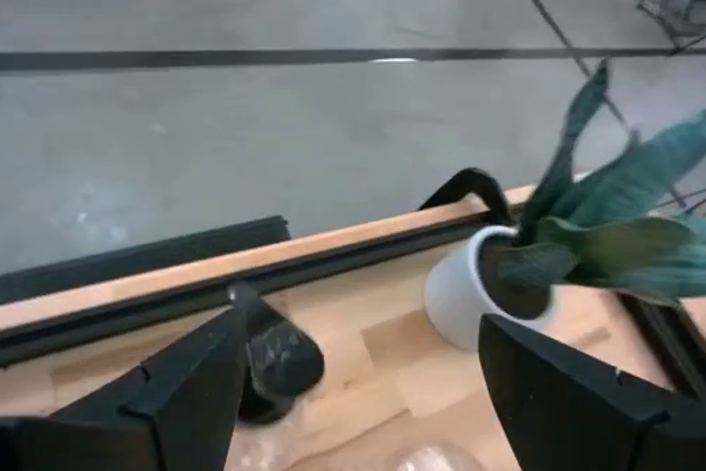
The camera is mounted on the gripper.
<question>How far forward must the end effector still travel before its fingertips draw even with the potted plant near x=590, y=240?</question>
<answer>6.2 inches</answer>
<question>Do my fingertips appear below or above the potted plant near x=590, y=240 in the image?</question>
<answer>Below</answer>
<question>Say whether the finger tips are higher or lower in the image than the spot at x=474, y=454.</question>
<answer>Higher</answer>
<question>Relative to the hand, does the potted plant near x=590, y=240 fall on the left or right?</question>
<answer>Right</answer>
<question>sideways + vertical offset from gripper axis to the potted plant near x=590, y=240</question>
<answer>5.8 inches right; 1.1 inches down</answer>
